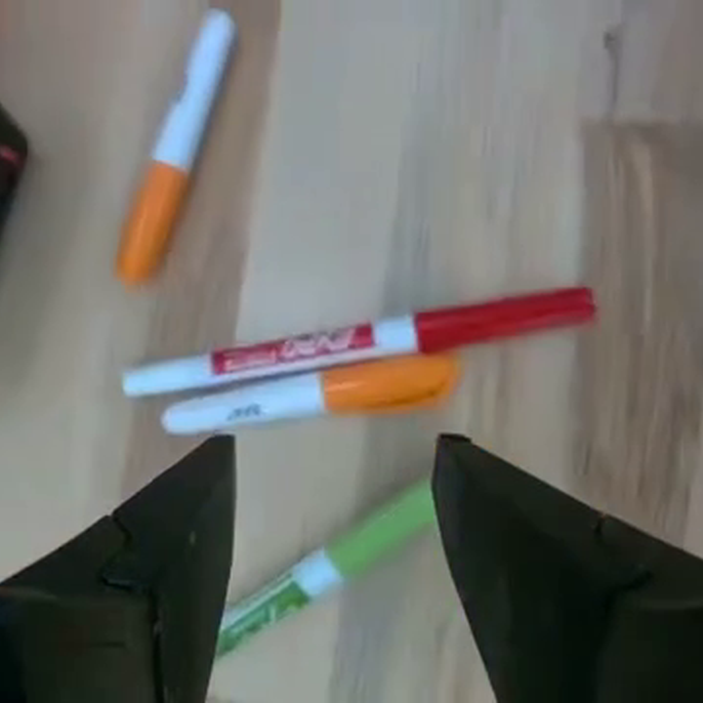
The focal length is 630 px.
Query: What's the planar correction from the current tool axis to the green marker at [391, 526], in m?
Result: It's 0.021 m to the right and 0.051 m down.
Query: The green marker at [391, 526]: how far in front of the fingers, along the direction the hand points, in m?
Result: The green marker at [391, 526] is 0.056 m ahead.
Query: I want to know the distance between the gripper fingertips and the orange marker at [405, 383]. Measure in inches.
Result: Distance is 2.8 in.
